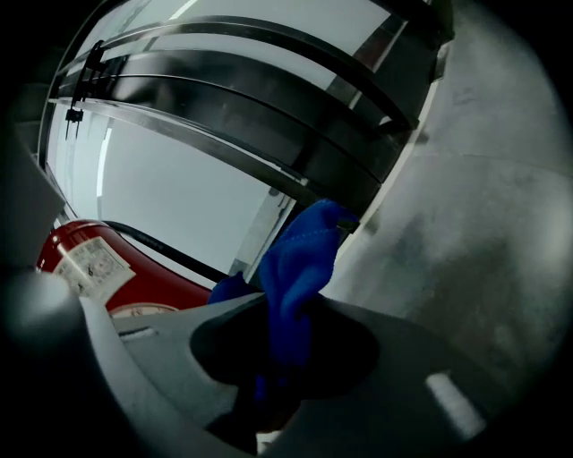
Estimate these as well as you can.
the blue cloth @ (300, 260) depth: 9.6 centimeters
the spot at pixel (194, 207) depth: 28.9 centimeters
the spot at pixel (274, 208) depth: 30.3 centimeters
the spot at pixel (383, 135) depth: 23.4 centimeters
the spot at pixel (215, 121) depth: 21.9 centimeters
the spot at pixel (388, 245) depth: 20.8 centimeters
